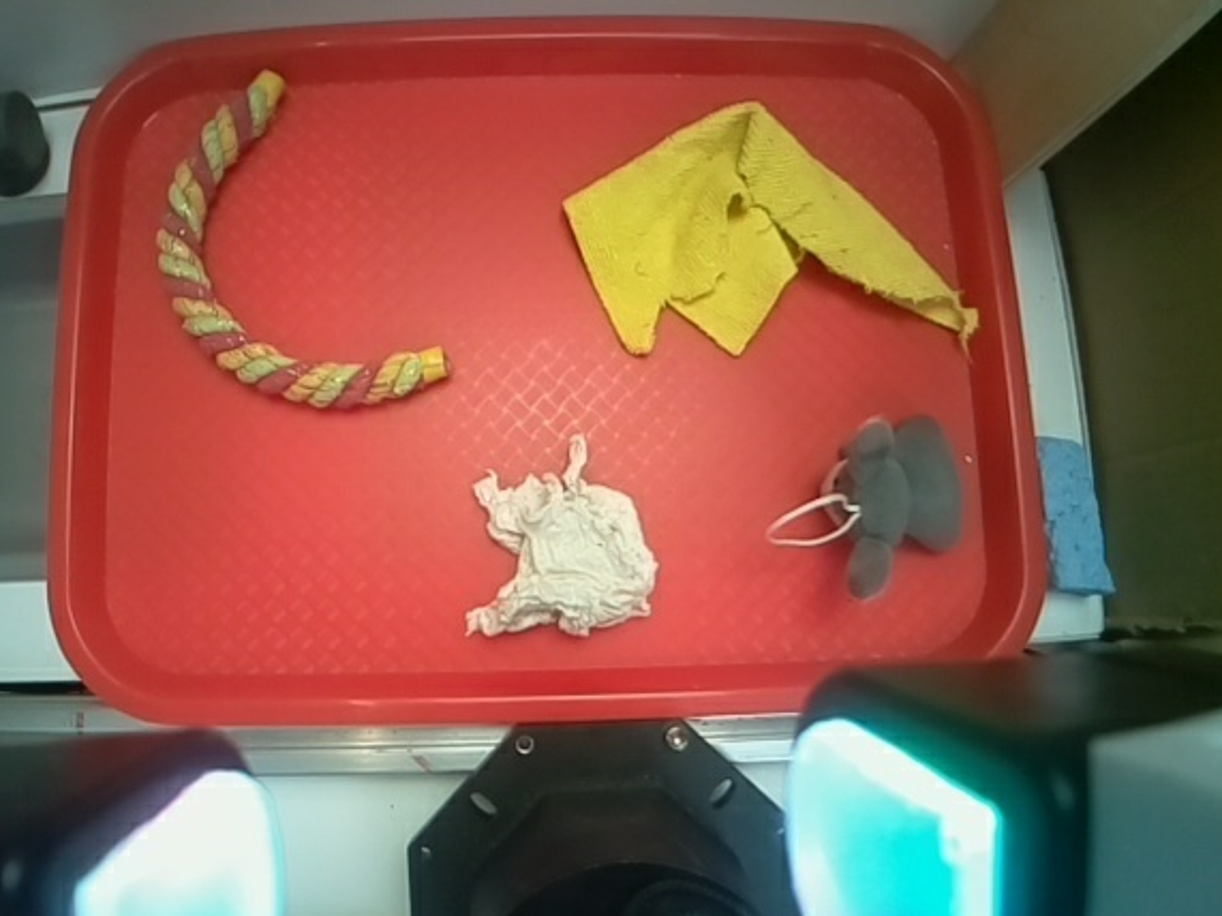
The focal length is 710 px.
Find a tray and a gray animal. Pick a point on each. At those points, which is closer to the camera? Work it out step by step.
Tray: pixel (317, 643), depth ~ 29.4 cm
Gray animal: pixel (893, 495), depth ~ 26.3 cm
Depths: 26.3 < 29.4
Closer: gray animal
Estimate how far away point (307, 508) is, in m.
0.299
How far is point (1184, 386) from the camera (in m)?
0.263
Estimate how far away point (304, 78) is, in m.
0.316
